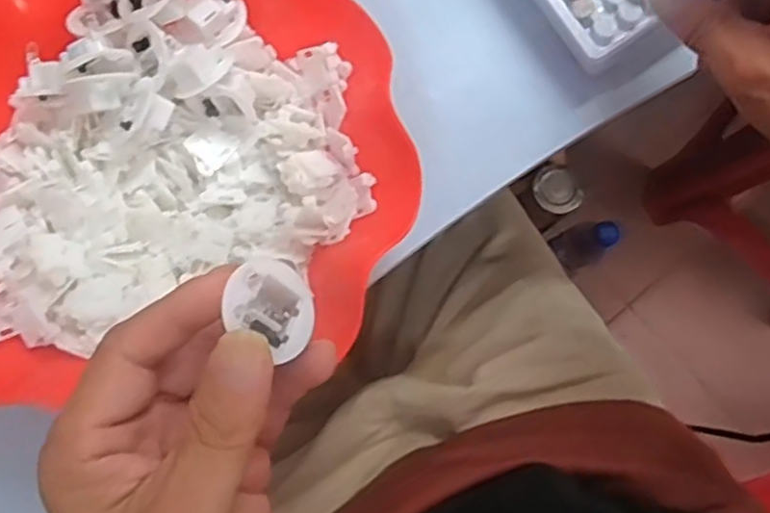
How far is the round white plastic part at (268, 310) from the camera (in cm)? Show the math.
Edge pixels: (276, 258), (276, 365)
Physical span: about 3.4 cm
Apparent span = 365 - 258 = 107 px
Focal length: about 710 px
Distance from the camera = focal length * physical span / apparent span = 710 * 3.4 / 107 = 22.6 cm
